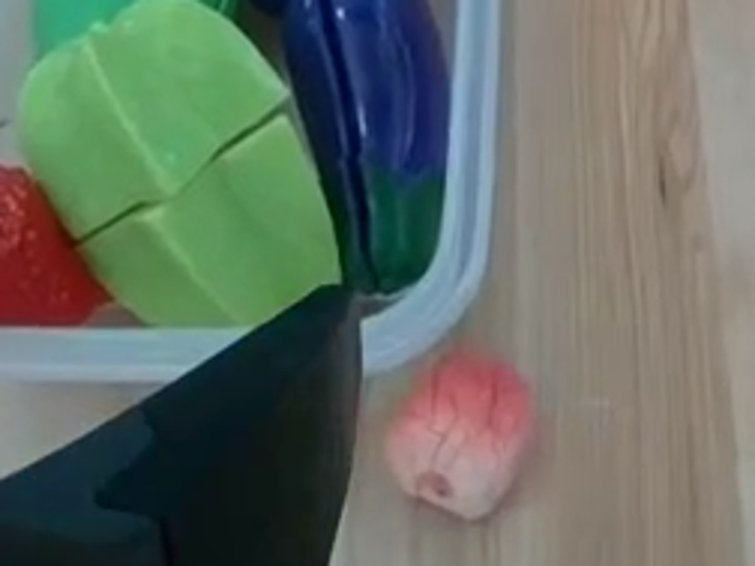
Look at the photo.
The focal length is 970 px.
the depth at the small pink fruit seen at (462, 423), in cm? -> 17.8 centimeters
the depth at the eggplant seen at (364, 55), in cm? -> 20.4 centimeters
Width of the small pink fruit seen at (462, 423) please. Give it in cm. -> 2.4 centimeters
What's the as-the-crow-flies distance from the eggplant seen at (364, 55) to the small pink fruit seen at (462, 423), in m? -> 0.078 meters
